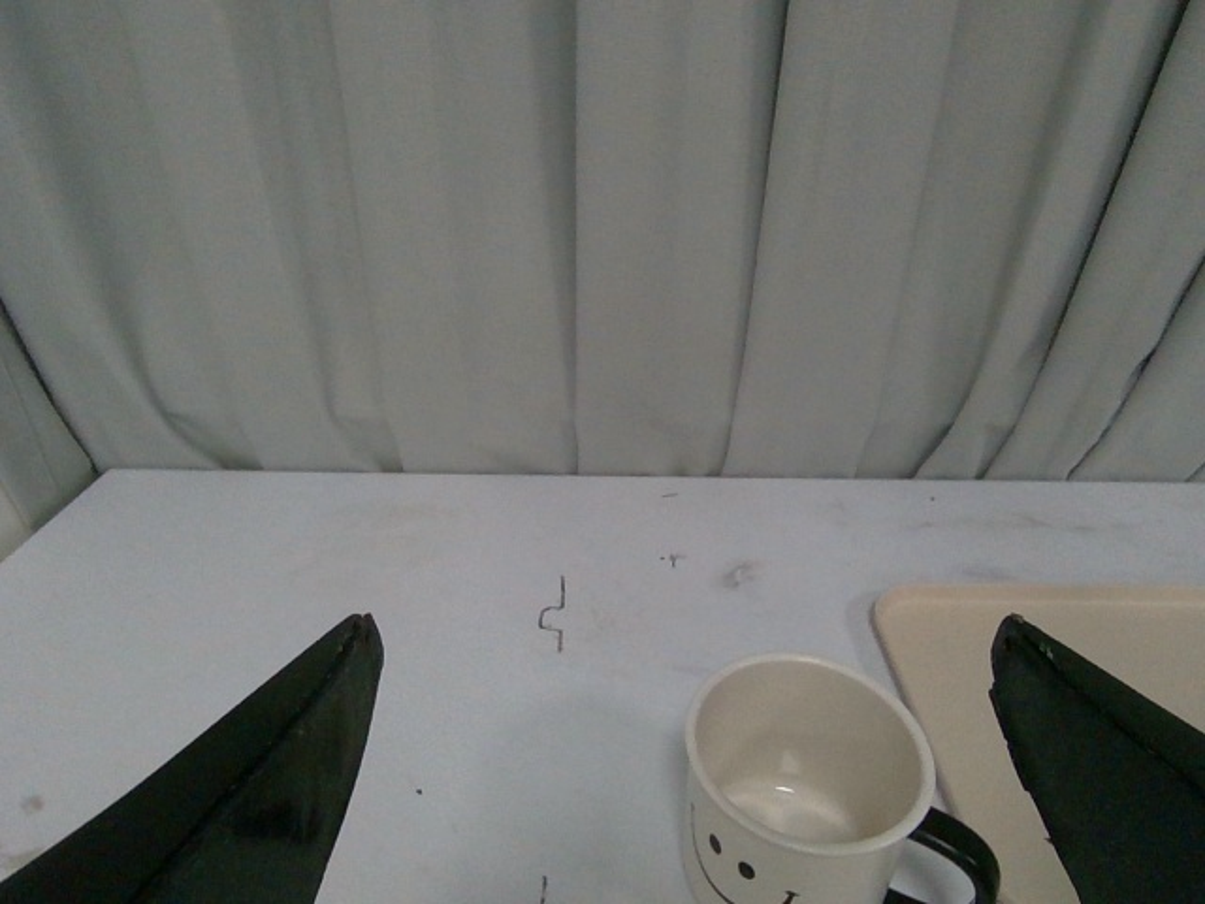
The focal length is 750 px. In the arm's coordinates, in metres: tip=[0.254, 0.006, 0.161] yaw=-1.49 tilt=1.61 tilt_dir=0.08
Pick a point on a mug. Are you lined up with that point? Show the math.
Mug: pixel (812, 788)
Going straight down, the gripper lands: below the picture
Error right in the picture ≈ 0.102 m
Error up in the picture ≈ 0.173 m
Picture right, in the arm's axes = (cos(yaw), sin(yaw)) = (cos(-1.49), sin(-1.49)) = (0.081, -0.997)
Picture up, in the arm's axes = (-sin(yaw), cos(yaw)) = (0.997, 0.081)
Move = error right × picture right + error up × picture up = 0.102 × (0.081, -0.997) + 0.173 × (0.997, 0.081) = (0.181, -0.088) m
New position = tip + move = (0.254, 0.006) + (0.181, -0.088) = (0.435, -0.082) m
Distance to move = √(0.181² + (-0.088)²) = 0.201 m
Lined up (within 0.02 m)? 0.201 ≥ 0.02, so no
